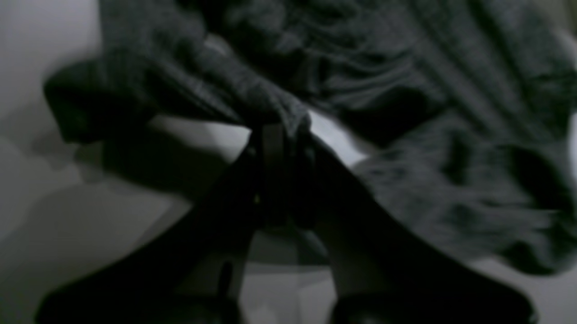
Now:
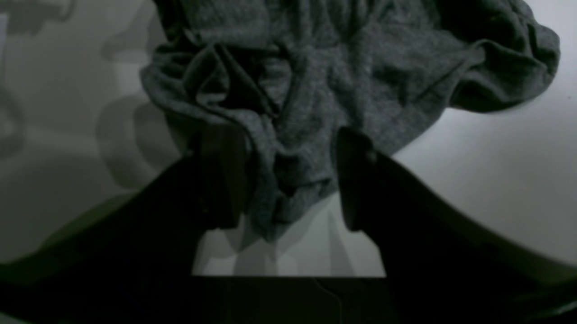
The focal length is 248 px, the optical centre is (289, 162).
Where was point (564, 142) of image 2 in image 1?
out of view
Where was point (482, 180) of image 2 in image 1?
out of view
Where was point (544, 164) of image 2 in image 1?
out of view
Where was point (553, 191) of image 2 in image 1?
out of view
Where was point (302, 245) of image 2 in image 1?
out of view
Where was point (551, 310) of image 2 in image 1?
on the gripper
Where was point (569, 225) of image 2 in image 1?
out of view
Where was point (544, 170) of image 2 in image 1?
out of view
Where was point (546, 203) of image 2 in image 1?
out of view
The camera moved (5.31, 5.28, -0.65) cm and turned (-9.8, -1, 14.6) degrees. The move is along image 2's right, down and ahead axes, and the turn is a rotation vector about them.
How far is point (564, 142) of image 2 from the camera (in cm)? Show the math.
Match in image 1: out of view, so can't triangulate
Depth ≈ 21.2 cm
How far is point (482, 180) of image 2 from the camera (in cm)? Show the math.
Match in image 1: out of view, so can't triangulate
Depth ≈ 19.0 cm
